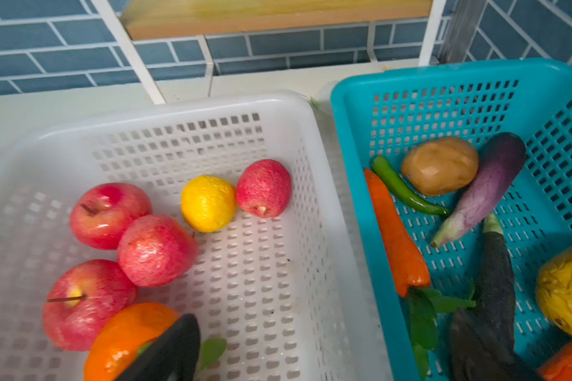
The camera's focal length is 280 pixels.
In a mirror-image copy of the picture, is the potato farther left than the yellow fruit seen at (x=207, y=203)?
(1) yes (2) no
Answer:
1
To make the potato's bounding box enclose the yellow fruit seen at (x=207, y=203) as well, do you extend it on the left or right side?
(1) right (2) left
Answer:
2
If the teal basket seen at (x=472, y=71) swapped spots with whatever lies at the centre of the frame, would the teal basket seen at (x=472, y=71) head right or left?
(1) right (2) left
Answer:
2
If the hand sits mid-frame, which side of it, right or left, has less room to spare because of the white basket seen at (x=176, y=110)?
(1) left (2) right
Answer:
1
